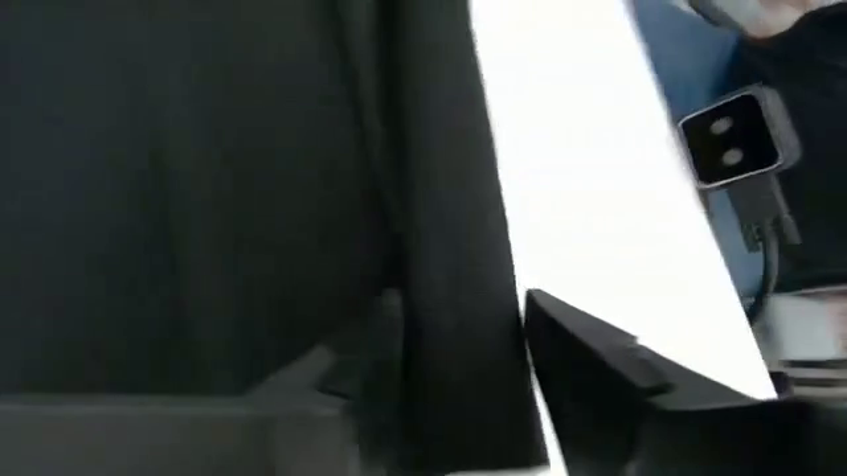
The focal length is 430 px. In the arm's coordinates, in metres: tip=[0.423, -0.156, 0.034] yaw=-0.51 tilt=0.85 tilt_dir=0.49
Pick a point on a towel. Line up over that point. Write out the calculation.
Towel: pixel (450, 265)
Where the gripper would land: (466, 316)
Gap right in the image ≈ -0.009 m
Gap up in the image ≈ 0.010 m
Image right, in the arm's axes = (cos(yaw), sin(yaw)) = (cos(-0.51), sin(-0.51)) = (0.873, -0.488)
Image up, in the arm's axes = (-sin(yaw), cos(yaw)) = (0.488, 0.873)
Move = gap right × image right + gap up × image up = -0.009 × (0.873, -0.488) + 0.010 × (0.488, 0.873) = (-0.003, 0.013) m
New position = tip + move = (0.423, -0.156) + (-0.003, 0.013) = (0.420, -0.143) m
Length of the move = √((-0.003)² + 0.013²) = 0.013 m
Lined up before moving (within 0.02 m)? 0.013 < 0.02, so yes
